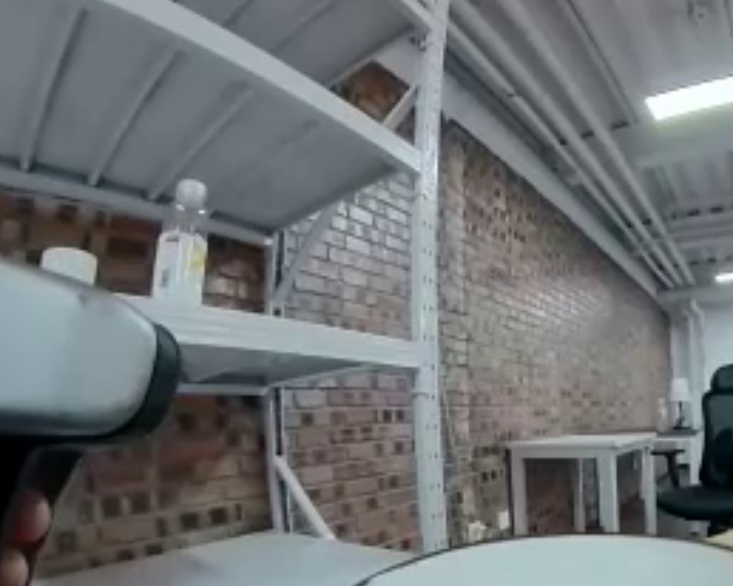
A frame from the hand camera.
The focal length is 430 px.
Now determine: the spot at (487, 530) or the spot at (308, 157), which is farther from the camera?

the spot at (487, 530)

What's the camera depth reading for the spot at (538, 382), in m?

about 2.19 m

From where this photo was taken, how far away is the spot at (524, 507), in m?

about 1.77 m

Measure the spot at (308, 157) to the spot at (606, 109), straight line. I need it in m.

about 2.39 m

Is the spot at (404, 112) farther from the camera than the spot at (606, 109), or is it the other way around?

the spot at (606, 109)

